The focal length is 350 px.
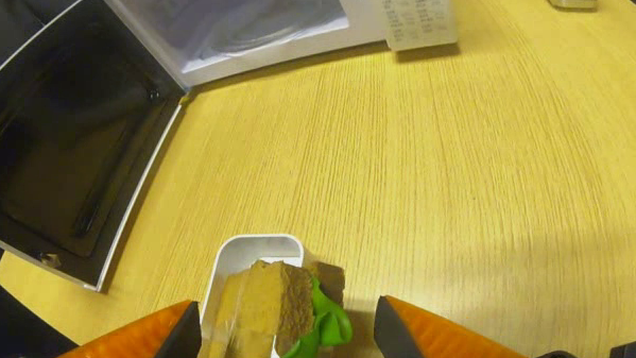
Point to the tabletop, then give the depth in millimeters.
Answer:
(502, 148), 258 millimeters

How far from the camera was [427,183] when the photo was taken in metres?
0.269

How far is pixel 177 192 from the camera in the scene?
0.377 m

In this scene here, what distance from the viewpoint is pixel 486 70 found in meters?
0.315

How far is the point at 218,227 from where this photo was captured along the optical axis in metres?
0.320

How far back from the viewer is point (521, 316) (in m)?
0.179

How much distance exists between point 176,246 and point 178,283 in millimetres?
47

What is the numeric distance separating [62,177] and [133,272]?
0.454ft

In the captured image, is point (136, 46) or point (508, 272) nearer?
point (508, 272)

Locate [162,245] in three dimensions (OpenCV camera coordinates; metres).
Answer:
(-0.160, 0.081, 0.332)

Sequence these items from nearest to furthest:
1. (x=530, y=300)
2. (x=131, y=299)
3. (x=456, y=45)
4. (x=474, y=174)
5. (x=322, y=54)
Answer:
1. (x=530, y=300)
2. (x=474, y=174)
3. (x=131, y=299)
4. (x=456, y=45)
5. (x=322, y=54)

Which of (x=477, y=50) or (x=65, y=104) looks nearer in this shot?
(x=65, y=104)

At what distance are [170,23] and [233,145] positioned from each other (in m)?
0.208

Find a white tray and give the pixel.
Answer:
[237,263]

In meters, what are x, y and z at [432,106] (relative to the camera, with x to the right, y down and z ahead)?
(0.111, -0.078, 0.315)

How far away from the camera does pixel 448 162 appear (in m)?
0.272

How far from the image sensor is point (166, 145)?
0.442 metres

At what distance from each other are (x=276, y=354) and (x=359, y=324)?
11.9 centimetres

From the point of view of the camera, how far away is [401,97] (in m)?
0.337
